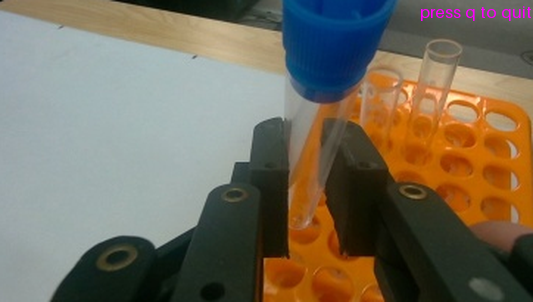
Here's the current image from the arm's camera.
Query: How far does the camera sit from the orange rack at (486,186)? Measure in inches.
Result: ~6.5 inches
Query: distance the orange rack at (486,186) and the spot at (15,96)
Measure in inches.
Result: ~16.0 inches
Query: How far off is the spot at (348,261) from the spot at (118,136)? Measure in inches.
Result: ~8.7 inches
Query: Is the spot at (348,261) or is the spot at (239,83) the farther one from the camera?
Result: the spot at (239,83)
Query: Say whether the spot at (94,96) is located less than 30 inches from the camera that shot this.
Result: yes
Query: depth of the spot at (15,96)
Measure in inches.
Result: ~12.9 inches
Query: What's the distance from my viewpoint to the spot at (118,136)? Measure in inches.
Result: ~11.0 inches
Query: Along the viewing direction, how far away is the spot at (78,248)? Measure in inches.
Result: ~8.6 inches
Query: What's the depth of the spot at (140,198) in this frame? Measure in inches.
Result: ~9.4 inches
